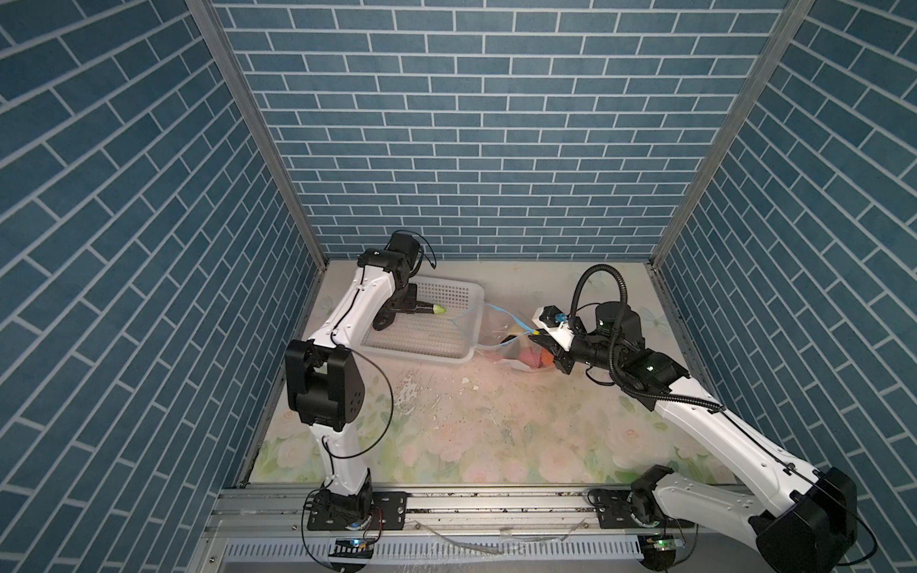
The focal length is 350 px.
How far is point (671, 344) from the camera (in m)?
1.042
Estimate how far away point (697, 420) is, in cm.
49.0
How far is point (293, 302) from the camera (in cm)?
108.7
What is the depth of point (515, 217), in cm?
112.6
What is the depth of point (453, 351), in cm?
100.6
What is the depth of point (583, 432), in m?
0.865
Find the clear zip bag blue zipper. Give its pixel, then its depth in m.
(495, 335), 0.985 m
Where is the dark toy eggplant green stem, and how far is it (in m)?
(420, 307), 1.060 m
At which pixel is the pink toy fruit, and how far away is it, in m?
(532, 355), 0.793 m
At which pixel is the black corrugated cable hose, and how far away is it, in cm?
(694, 401), 50.4 cm
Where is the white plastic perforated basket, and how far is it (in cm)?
(440, 338), 54.5 cm
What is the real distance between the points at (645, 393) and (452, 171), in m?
0.755
